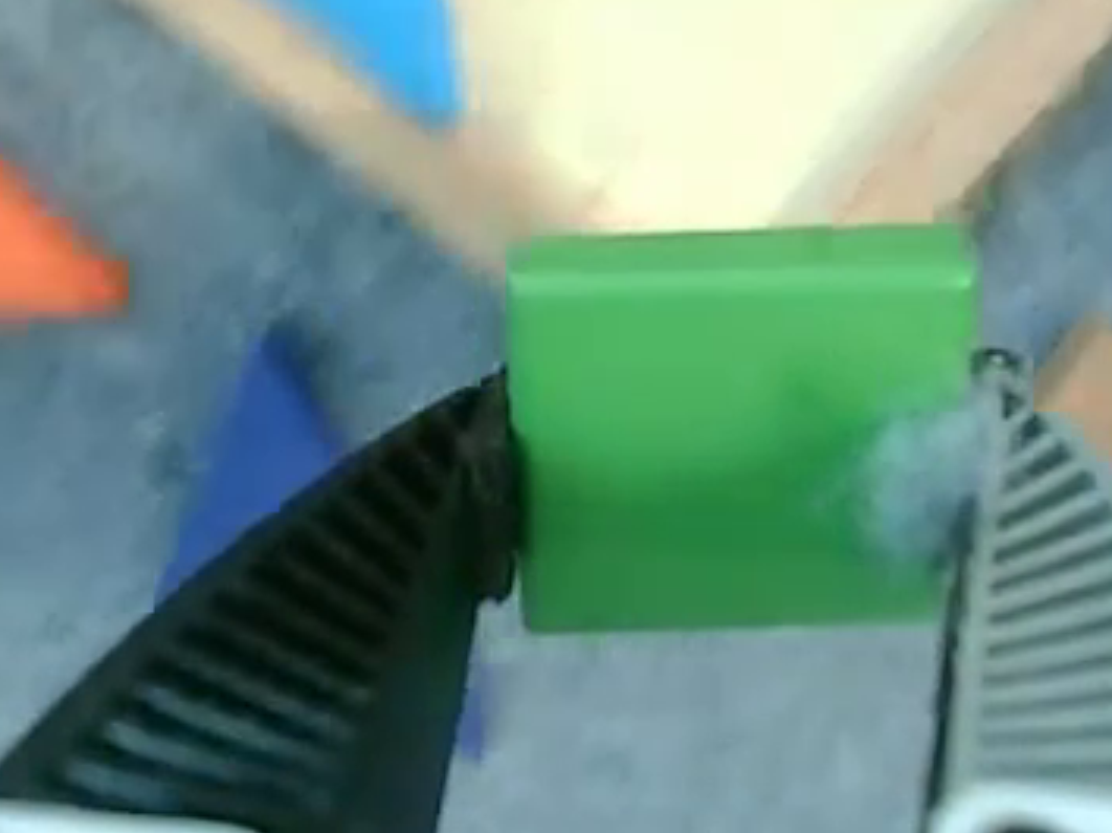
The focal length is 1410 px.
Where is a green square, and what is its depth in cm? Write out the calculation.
Position in the image: (711, 381)
Opposite edges: (739, 235), (751, 624)
Apparent span = sqrt((751 - 739)**2 + (624 - 235)**2) = 389 px
Actual span ~ 3.4 cm
Distance = focal length * actual span / apparent span = 1410 * 3.4 / 389 = 12.3 cm
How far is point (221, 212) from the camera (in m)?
0.174
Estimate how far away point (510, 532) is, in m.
0.118
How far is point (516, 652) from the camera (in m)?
0.189
